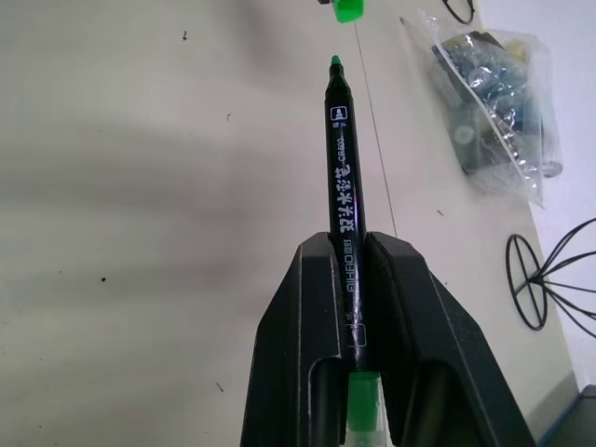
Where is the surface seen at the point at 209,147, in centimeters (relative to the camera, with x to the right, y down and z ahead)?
(-4.7, -4.2, 20.5)

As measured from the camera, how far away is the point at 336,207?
0.314 ft

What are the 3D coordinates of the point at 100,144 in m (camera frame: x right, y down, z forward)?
(-0.088, -0.035, 0.165)

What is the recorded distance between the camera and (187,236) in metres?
0.183

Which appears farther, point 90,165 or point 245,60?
point 245,60

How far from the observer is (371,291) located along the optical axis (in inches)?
3.27

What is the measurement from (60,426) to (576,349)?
649mm

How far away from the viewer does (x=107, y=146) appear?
16.7cm

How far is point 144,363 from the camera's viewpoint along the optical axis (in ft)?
0.506

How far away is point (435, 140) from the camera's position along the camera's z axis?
0.407m

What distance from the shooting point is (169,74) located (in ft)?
0.654

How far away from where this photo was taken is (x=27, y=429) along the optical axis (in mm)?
126

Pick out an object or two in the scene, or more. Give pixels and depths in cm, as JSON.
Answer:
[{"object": "marker", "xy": [344, 169], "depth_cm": 10.0}]

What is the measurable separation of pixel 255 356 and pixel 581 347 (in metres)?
0.659

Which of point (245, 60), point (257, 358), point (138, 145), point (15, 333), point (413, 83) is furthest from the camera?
point (413, 83)

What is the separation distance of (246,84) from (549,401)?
1.623ft

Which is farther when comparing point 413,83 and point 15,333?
point 413,83

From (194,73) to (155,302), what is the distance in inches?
5.13
